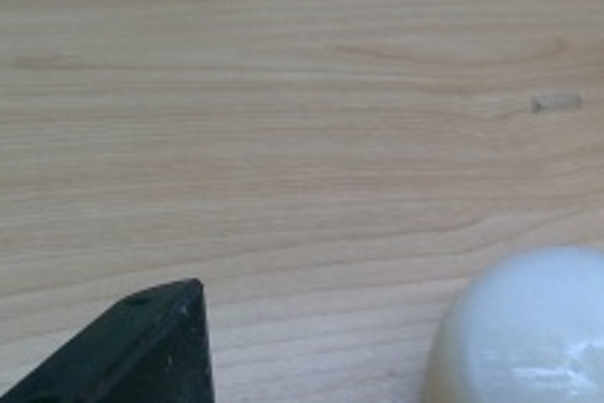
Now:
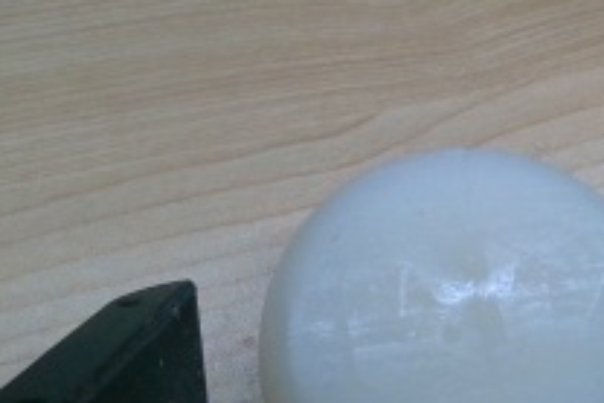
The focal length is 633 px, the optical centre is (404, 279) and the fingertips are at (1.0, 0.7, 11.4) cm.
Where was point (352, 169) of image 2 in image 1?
[468, 255]
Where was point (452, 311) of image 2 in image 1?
[576, 352]
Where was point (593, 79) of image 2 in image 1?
out of view
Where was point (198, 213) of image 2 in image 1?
[351, 274]
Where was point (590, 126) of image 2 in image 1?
out of view
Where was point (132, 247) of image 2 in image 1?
[301, 295]
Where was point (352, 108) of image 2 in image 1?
[466, 211]
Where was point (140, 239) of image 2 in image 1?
[308, 289]
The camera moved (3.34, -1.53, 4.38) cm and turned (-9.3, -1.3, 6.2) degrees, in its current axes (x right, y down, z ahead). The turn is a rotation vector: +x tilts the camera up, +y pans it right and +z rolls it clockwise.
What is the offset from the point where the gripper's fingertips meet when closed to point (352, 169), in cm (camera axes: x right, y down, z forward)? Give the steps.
Match in image 1: (468, 255)
Lens distortion: small
With the camera's turn undone = (468, 255) rotated by (9.3, 1.3, -6.2) degrees = (475, 143)
Parallax in x = 475 - 352 = 123 px
Pixels from centre = 475 - 404 = 71 px
Depth = (focal length × move right - pixels from centre × move ahead) / parallax = (633 × 3.34 - 71 × 4.38) / 123 = (2114.22 - 310.98) / 123 = 1803.24 / 123 = 14.7 cm
Right of the camera = (x - centre x) × depth / focal length = (352 - 404) × 14.7 / 633 = -1.2 cm
Down from the camera = (y - centre y) × depth / focal length = (169 - 279) × 14.7 / 633 = -2.6 cm
Offset = (right, down, depth) - fingertips = (-1.2, -2.6, 14.7) - (1.0, 0.7, 11.4) = (-2.2, -3.3, 3.3) cm
Between the fingers? no
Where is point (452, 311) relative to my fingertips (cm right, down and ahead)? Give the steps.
Match in image 1: (576, 352)
Lens distortion: small
With the camera's turn undone = (576, 352) rotated by (9.3, 1.3, -6.2) degrees = (592, 229)
Parallax in x = 592 - 452 = 140 px
Pixels from centre = 592 - 404 = 188 px
Depth = (focal length × move right - pixels from centre × move ahead) / parallax = (633 × 3.34 - 188 × 4.38) / 140 = (2114.22 - 823.44) / 140 = 1290.78 / 140 = 9.2 cm
Right of the camera = (x - centre x) × depth / focal length = (452 - 404) × 9.2 / 633 = 0.7 cm
Down from the camera = (y - centre y) × depth / focal length = (311 - 279) × 9.2 / 633 = 0.5 cm
Offset = (right, down, depth) - fingertips = (0.7, 0.5, 9.2) - (1.0, 0.7, 11.4) = (-0.3, -0.2, -2.2) cm
Between the fingers? yes
